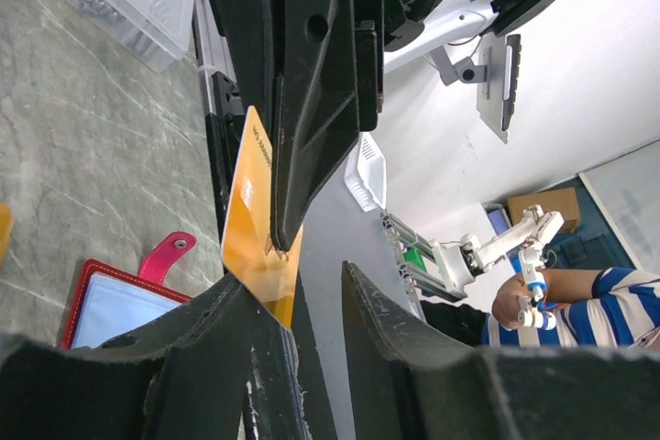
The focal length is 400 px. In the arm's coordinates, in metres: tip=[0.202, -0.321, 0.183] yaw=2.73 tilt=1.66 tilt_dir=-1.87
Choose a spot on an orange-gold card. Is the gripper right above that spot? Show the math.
Orange-gold card: pixel (263, 266)
Spot straight below the gripper: (283, 277)
Error right in the image ≈ -0.016 m
Error up in the image ≈ -0.008 m, ignoring height (the point only appears above the landing spot because of the viewpoint)
Image right, in the arm's axes = (cos(yaw), sin(yaw)) = (cos(2.73), sin(2.73)) = (-0.916, 0.400)
Image up, in the arm's axes = (-sin(yaw), cos(yaw)) = (-0.400, -0.916)
Move = error right × image right + error up × image up = -0.016 × (-0.916, 0.400) + (-0.008) × (-0.400, -0.916) = (0.018, 0.001) m
Goal = tip + move = (0.202, -0.321) + (0.018, 0.001) = (0.220, -0.320) m
Distance to move = √(0.018² + 0.001²) = 0.018 m
Lined up (within 0.02 m)? 0.018 < 0.02, so yes
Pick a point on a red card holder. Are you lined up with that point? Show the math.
Red card holder: pixel (180, 242)
Spot straight below the gripper: (283, 277)
Error right in the image ≈ 0.016 m, ignoring height (the point only appears left of the landing spot because of the viewpoint)
Error up in the image ≈ 0.111 m
Image right, in the arm's axes = (cos(yaw), sin(yaw)) = (cos(2.73), sin(2.73)) = (-0.916, 0.400)
Image up, in the arm's axes = (-sin(yaw), cos(yaw)) = (-0.400, -0.916)
Move = error right × image right + error up × image up = 0.016 × (-0.916, 0.400) + 0.111 × (-0.400, -0.916) = (-0.059, -0.095) m
Goal = tip + move = (0.202, -0.321) + (-0.059, -0.095) = (0.143, -0.416) m
Distance to move = √((-0.059)² + (-0.095)²) = 0.112 m
Lined up (within 0.02 m)? 0.112 ≥ 0.02, so no
